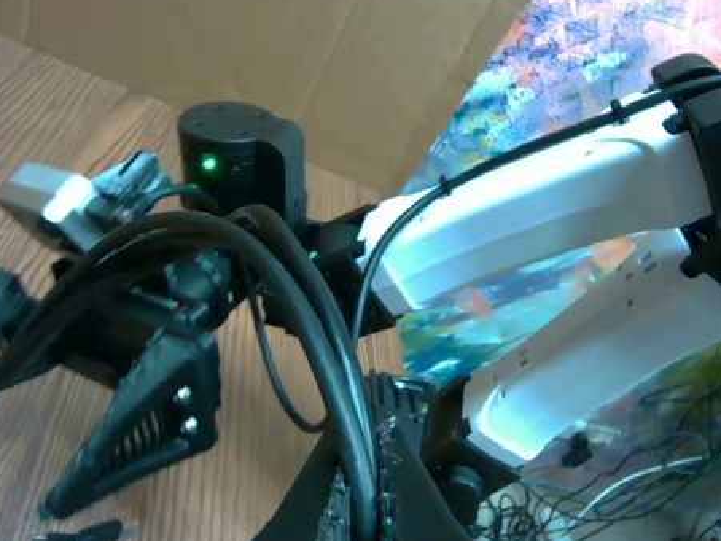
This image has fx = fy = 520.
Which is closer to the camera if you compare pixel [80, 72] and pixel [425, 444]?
Pixel [425, 444] is the nearer one.
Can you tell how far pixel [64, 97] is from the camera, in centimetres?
Maybe 67.5 cm.
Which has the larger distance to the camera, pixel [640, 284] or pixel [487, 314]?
Probably pixel [487, 314].
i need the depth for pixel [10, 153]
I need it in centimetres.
56.9 cm.
